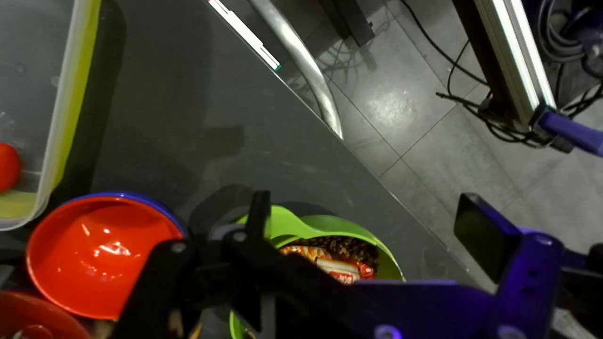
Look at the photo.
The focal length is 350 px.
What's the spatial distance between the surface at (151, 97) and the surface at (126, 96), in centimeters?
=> 2.3 centimeters
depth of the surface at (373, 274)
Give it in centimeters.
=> Estimated at 41.7 centimeters.
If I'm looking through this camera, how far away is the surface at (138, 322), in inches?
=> The depth is 3.1 inches.
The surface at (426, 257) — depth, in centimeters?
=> Somewhere near 49.6 centimeters.
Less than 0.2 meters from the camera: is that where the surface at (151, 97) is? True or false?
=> false
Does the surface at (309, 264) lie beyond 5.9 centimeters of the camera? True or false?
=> true
